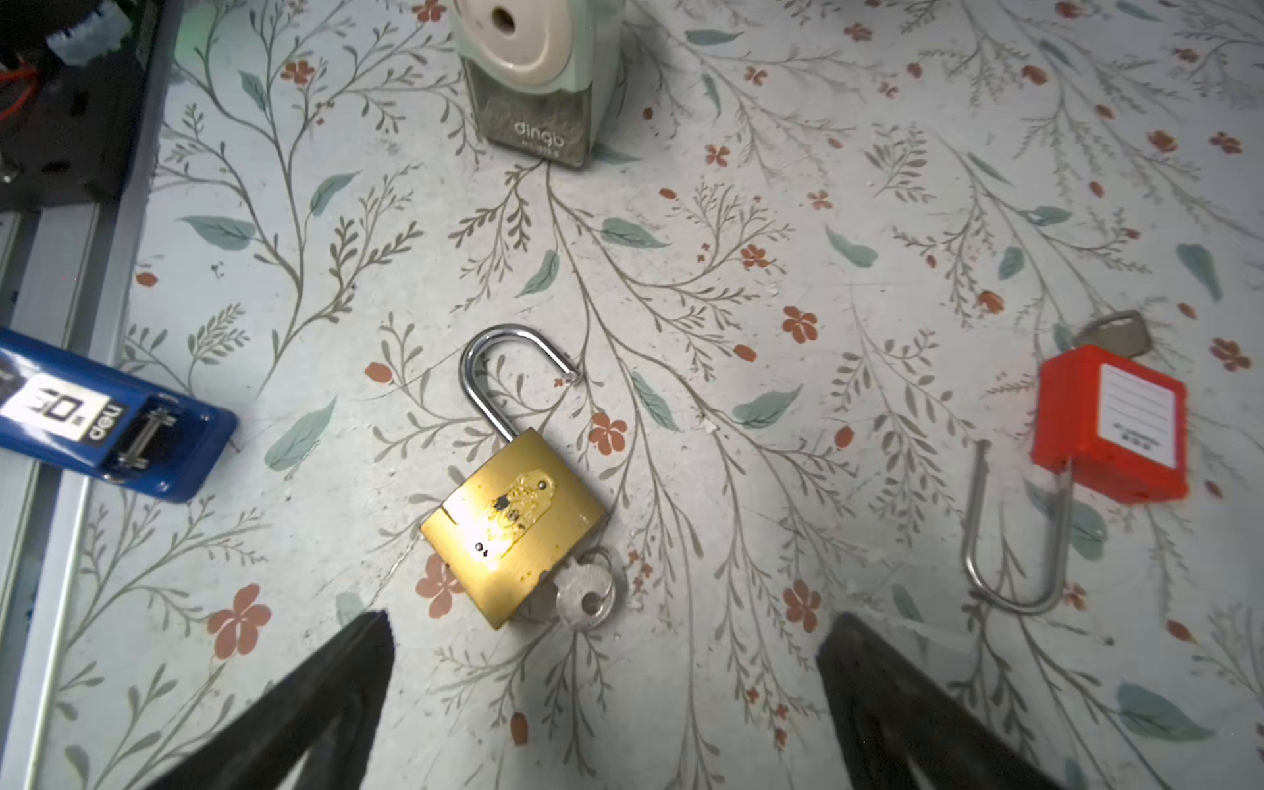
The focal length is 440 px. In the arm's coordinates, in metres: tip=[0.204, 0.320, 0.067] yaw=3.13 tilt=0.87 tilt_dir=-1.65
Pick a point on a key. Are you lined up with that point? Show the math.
Key: pixel (586, 598)
Going straight down, the gripper lands at: (591, 621)
Gap right in the image ≈ -0.002 m
Gap up in the image ≈ 0.006 m
Image right, in the arm's axes = (cos(yaw), sin(yaw)) = (cos(3.13), sin(3.13)) = (-1.000, 0.012)
Image up, in the arm's axes = (-sin(yaw), cos(yaw)) = (-0.012, -1.000)
Move = gap right × image right + gap up × image up = -0.002 × (-1.000, 0.012) + 0.006 × (-0.012, -1.000) = (0.002, -0.006) m
New position = tip + move = (0.204, 0.320) + (0.002, -0.006) = (0.206, 0.314) m
Distance to move = √(0.002² + (-0.006)²) = 0.006 m
Lined up (within 0.02 m)? 0.006 < 0.02, so yes
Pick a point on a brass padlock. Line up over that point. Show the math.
Brass padlock: pixel (513, 523)
Going straight down, the gripper lands at: (591, 621)
Gap right in the image ≈ -0.026 m
Gap up in the image ≈ 0.027 m
Image right, in the arm's axes = (cos(yaw), sin(yaw)) = (cos(3.13), sin(3.13)) = (-1.000, 0.012)
Image up, in the arm's axes = (-sin(yaw), cos(yaw)) = (-0.012, -1.000)
Move = gap right × image right + gap up × image up = -0.026 × (-1.000, 0.012) + 0.027 × (-0.012, -1.000) = (0.026, -0.027) m
New position = tip + move = (0.204, 0.320) + (0.026, -0.027) = (0.230, 0.293) m
Distance to move = √(0.026² + (-0.027)²) = 0.037 m
Lined up to begin with (within 0.02 m)? 0.037 ≥ 0.02, so no
